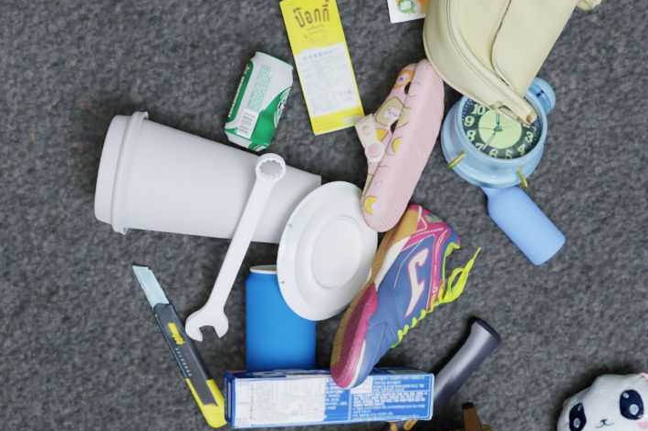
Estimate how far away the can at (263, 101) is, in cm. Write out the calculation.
Edges: (275, 57), (243, 146)
True size across the view ≈ 10.5 cm
Apparent size = √((275 − 243)² + (146 − 57)²) = 95 px
Focal length ≈ 840 px
Depth = focal length × true size / apparent size = 840 × 10.5 / 95 = 92.8 cm
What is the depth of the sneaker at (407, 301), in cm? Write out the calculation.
Edges: (453, 229), (331, 377)
True size across the view ≈ 20.7 cm
Apparent size = √((453 − 331)² + (377 − 229)²) = 192 px
Depth = focal length × true size / apparent size = 840 × 20.7 / 192 = 90.6 cm
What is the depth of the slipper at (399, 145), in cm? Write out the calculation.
Edges: (428, 61), (361, 211)
True size across the view ≈ 18.2 cm
Apparent size = √((428 − 361)² + (211 − 61)²) = 164 px
Depth = focal length × true size / apparent size = 840 × 18.2 / 164 = 93.2 cm
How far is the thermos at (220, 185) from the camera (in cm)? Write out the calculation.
Edges: (99, 162), (284, 227)
True size across the view ≈ 21.3 cm
Apparent size = √((284 − 99)² + (227 − 162)²) = 196 px
Depth = focal length × true size / apparent size = 840 × 21.3 / 196 = 91.3 cm
